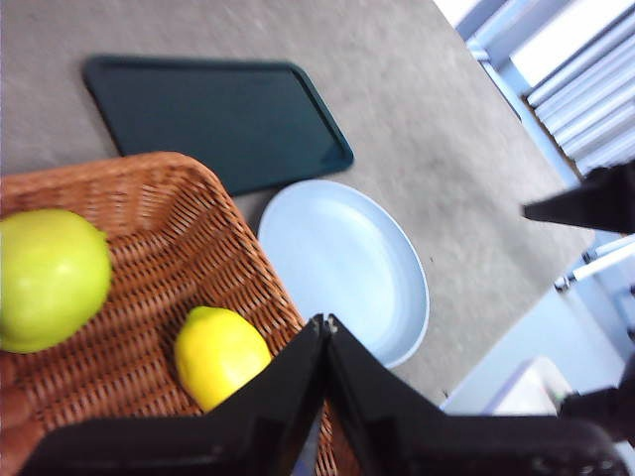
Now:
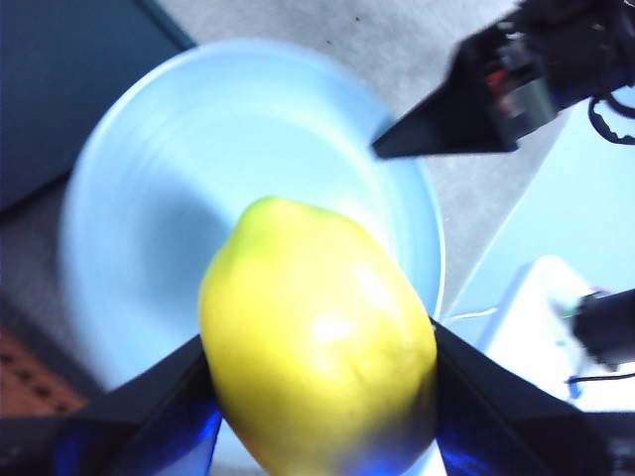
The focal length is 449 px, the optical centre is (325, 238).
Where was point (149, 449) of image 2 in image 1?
on the gripper
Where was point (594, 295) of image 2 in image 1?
[581, 392]
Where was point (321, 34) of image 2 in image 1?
[413, 160]
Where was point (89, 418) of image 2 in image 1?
on the gripper
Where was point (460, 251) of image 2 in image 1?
[489, 329]
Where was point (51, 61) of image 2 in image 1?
[264, 121]
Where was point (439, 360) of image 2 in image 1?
on the gripper
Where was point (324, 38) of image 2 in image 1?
[415, 163]
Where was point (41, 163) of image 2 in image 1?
[252, 174]
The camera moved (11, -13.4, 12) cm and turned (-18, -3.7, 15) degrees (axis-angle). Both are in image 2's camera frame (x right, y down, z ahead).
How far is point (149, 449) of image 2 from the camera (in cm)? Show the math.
Match in image 1: it moves with the camera, so can't triangulate
Depth: about 8.7 cm
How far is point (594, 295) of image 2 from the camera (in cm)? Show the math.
Match in image 1: (581, 392)
Lens distortion: small
Corrected for the turn = (581, 392) rotated by (18, 3.7, -15) degrees = (625, 175)
Parallax in y = 175 - 295 = -120 px
Pixels from centre = 175 - 238 = -63 px
Depth = (focal length * move down - pixels from centre * move ahead) / parallax = (449 * (-13.4) - (-63) * 12) / (-120) = (-6016.6 - (-756)) / (-120) = -5260.6 / (-120) = 43.8 cm
